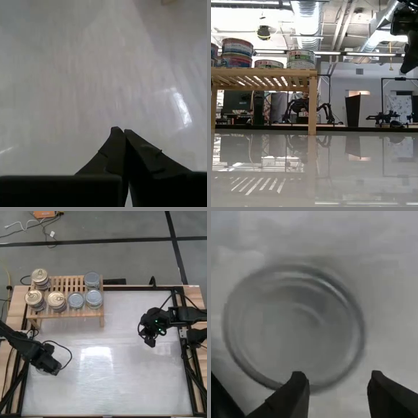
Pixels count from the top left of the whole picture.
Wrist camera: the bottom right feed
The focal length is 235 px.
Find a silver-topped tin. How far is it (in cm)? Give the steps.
Position in the image: (293, 327)
Endpoints: (223, 321), (364, 333)
Apparent size = √((364 − 223)² + (333 − 321)²) = 142 px
Physical size ≈ 11.8 cm
Distance = focal length × physical size ÷ apparent size = 235 × 11.8 ÷ 142 = 19.5 cm
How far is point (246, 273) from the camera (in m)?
0.175
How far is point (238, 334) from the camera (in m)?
0.200
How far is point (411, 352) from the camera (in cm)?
19.8
